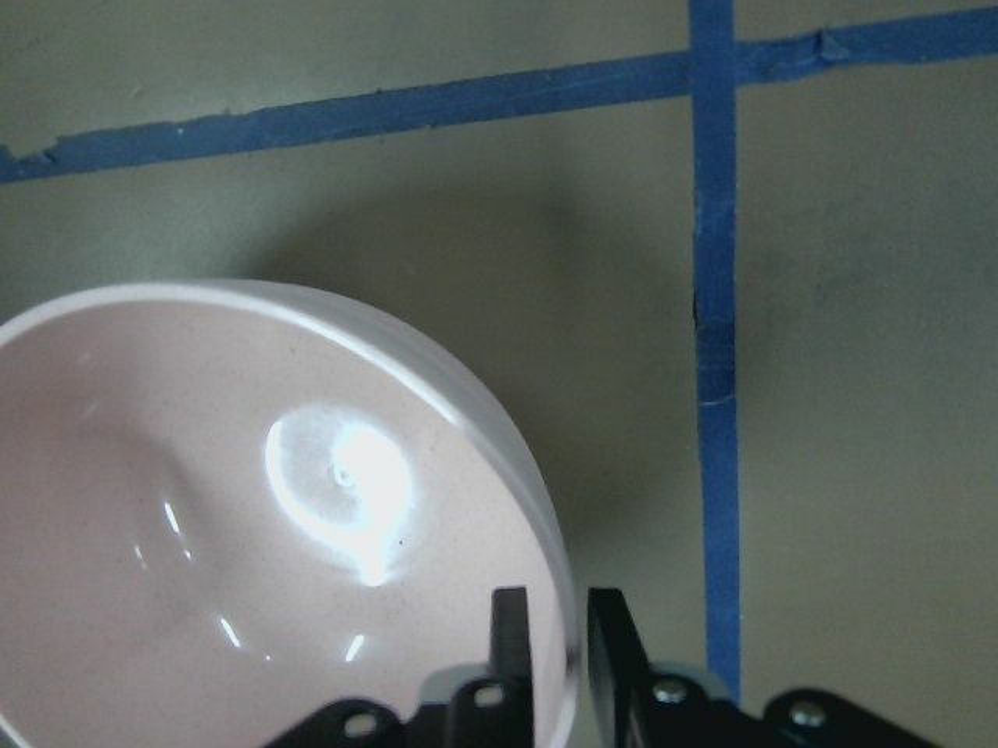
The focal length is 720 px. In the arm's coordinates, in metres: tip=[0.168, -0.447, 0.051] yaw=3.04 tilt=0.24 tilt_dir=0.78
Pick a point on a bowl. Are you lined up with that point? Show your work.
Bowl: pixel (272, 505)
Spot straight below the gripper: (557, 640)
Gap right in the picture ≈ -0.083 m
Gap up in the picture ≈ 0.011 m
Picture right, in the arm's axes = (cos(yaw), sin(yaw)) = (cos(3.04), sin(3.04)) = (-0.995, 0.101)
Picture up, in the arm's axes = (-sin(yaw), cos(yaw)) = (-0.101, -0.995)
Move = gap right · picture right + gap up · picture up = -0.083 · (-0.995, 0.101) + 0.011 · (-0.101, -0.995) = (0.081, -0.019) m
Goal = tip + move = (0.168, -0.447) + (0.081, -0.019) = (0.249, -0.466) m
Distance to move = √(0.081² + (-0.019)²) = 0.083 m
Lined up (within 0.02 m)? 0.083 ≥ 0.02, so no
